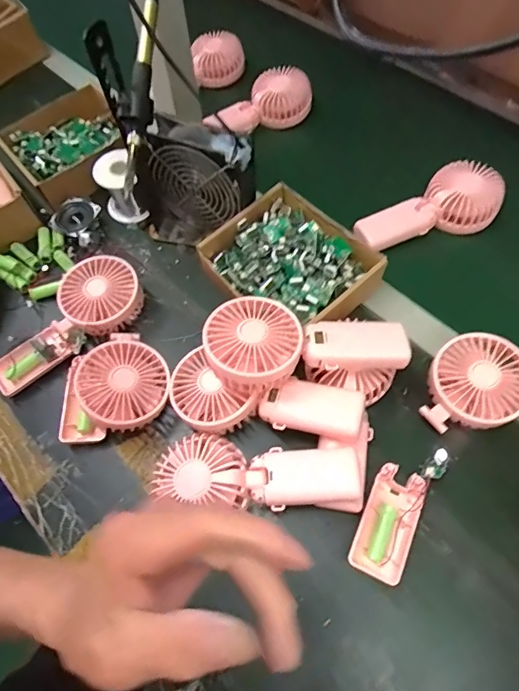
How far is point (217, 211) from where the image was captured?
52.5 cm

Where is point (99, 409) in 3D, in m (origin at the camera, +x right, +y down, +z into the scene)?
(-0.149, 0.060, 0.407)

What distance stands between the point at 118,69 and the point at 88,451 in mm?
368

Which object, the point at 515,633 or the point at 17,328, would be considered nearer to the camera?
the point at 515,633

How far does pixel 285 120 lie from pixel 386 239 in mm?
265

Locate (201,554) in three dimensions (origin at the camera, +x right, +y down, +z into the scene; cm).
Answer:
(-2.5, 9.2, 19.1)

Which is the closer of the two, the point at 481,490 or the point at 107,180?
the point at 481,490

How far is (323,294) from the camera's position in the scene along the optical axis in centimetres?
45.4

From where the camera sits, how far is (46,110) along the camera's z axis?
606mm

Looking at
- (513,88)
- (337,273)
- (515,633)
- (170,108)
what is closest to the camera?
(515,633)

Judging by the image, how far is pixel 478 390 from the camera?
16.04 inches

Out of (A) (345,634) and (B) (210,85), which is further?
(B) (210,85)

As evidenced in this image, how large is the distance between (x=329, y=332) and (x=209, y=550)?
25.3 centimetres

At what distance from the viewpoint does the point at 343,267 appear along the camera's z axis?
47.2cm

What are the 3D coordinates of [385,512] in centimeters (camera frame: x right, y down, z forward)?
(11.2, 14.9, 38.9)

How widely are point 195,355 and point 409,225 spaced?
303 mm

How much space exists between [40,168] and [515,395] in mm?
622

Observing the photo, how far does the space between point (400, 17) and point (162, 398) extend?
719 mm

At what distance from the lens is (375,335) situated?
1.320ft

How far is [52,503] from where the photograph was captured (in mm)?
420

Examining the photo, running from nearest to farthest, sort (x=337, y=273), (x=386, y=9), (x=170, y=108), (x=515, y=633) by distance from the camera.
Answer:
(x=515, y=633), (x=337, y=273), (x=170, y=108), (x=386, y=9)

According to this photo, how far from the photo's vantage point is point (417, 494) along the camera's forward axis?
399 millimetres

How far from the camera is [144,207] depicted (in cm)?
57.0
